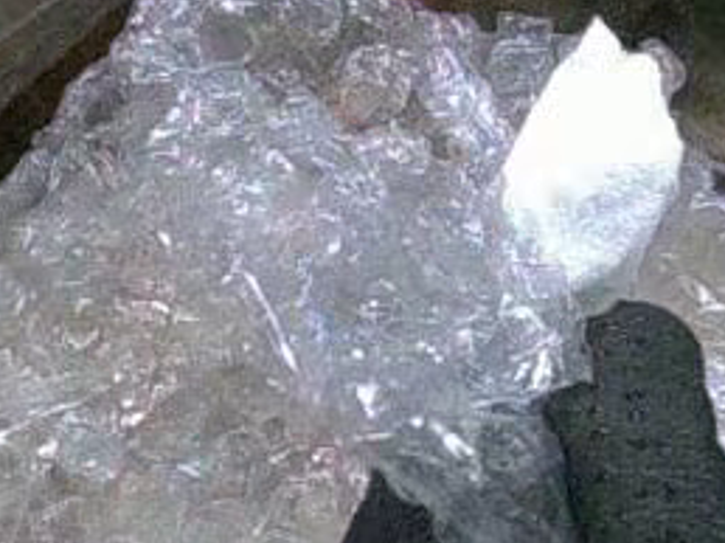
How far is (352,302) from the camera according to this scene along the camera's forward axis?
8.2cm

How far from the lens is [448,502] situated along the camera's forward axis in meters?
0.066

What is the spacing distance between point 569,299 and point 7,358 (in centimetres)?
6.0

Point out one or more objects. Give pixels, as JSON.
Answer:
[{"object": "bubble wrap", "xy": [226, 302]}]

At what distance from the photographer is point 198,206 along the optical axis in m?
0.102

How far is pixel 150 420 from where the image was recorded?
0.108 meters

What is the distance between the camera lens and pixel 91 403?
0.361ft

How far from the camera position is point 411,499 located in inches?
2.63

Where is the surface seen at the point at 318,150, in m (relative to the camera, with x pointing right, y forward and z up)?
(-0.004, 0.098, 0.010)

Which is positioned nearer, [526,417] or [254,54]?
[526,417]

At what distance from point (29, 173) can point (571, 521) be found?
0.247 ft

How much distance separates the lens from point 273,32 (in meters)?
0.113

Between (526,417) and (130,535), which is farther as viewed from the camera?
(130,535)

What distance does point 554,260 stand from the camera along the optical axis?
80 millimetres

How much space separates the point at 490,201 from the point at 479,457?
2.3 cm

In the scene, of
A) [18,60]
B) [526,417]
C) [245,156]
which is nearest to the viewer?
[526,417]

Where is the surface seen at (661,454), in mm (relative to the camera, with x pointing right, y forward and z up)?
(18, 66, -11)

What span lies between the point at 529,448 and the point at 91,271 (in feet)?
0.183
